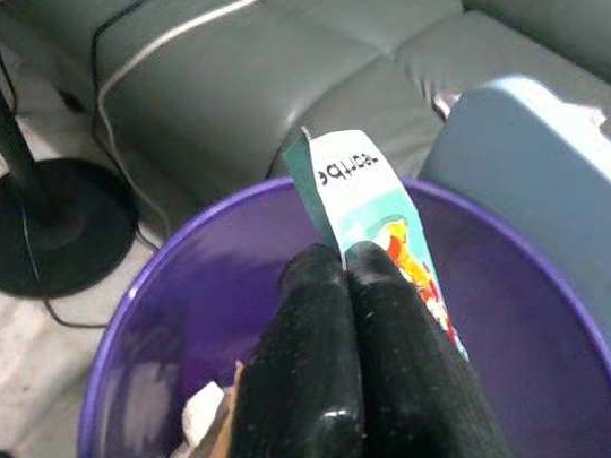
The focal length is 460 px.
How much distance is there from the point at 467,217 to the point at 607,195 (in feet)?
0.246

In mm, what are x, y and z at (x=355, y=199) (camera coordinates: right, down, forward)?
(13, -8, 118)

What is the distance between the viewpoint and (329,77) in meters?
0.571

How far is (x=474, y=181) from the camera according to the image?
1.086 feet

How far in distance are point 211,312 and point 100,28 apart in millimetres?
462

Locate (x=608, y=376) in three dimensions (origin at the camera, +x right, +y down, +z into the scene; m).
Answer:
(0.170, 0.082, 0.256)

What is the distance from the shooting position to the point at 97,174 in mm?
886

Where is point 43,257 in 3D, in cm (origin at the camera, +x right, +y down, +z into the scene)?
(-45.8, 4.9, 79.6)

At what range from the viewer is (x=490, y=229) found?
0.919 ft

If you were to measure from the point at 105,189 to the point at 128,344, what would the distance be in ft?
2.373

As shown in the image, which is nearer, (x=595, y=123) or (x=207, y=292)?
(x=207, y=292)

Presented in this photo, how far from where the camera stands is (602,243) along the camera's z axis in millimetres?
270

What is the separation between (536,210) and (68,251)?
2.520 feet

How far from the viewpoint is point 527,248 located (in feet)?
0.904

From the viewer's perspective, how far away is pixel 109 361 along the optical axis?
0.212 m

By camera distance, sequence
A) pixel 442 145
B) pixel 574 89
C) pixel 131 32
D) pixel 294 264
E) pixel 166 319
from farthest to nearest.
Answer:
pixel 574 89, pixel 131 32, pixel 442 145, pixel 166 319, pixel 294 264

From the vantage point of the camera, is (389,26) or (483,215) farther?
(389,26)

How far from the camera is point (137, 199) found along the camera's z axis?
88.8 cm

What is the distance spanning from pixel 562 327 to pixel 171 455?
0.253 m

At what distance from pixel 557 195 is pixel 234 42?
433mm

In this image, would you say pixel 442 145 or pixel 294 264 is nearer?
pixel 294 264

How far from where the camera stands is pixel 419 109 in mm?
571

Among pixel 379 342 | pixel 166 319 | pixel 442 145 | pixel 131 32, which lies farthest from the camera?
pixel 131 32
